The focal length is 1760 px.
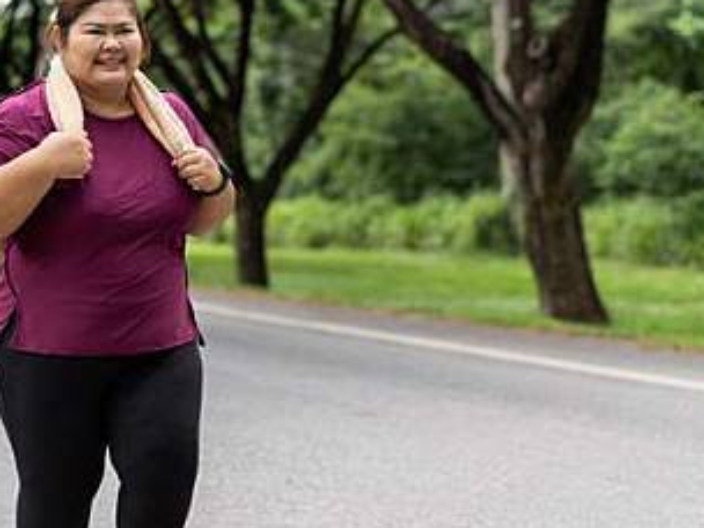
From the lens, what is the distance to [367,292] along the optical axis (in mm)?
21580

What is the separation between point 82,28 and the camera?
447 centimetres

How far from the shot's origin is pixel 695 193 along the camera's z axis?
96.0 ft

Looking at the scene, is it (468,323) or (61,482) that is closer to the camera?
(61,482)

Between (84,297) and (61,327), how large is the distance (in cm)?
10

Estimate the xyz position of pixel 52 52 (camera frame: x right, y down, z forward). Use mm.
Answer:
(-790, -558, 4622)

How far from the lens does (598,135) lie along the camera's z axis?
3717cm

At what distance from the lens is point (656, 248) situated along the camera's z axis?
28.7m

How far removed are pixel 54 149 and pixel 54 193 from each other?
183mm

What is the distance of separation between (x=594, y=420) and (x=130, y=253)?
5.47 meters

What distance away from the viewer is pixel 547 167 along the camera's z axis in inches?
666

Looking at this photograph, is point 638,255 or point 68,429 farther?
point 638,255

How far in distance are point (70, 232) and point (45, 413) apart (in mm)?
506

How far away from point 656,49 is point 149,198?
3680 centimetres

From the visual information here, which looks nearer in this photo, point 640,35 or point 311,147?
point 640,35

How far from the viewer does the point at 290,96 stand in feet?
155

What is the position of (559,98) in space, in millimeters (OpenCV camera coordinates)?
(1969, -1575, 16864)

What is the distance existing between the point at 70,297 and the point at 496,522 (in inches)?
107

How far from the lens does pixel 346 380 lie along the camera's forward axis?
1156 cm

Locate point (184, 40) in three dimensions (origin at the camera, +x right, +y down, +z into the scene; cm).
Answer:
(-233, -310, 2444)

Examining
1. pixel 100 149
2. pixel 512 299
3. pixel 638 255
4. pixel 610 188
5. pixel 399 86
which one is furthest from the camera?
pixel 399 86

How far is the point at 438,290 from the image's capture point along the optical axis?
22144 mm

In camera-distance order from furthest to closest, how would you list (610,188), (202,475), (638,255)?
(610,188), (638,255), (202,475)
